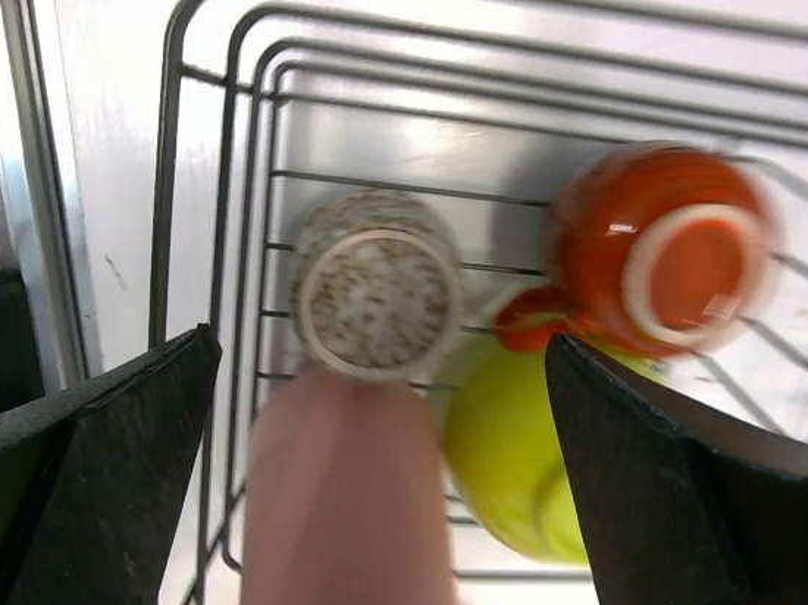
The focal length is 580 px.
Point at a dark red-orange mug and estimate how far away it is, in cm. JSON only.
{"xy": [664, 237], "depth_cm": 18.9}
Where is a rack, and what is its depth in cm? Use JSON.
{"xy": [332, 100], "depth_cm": 24.4}
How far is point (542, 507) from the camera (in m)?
0.22
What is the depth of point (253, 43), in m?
0.23
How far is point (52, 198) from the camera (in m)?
0.24
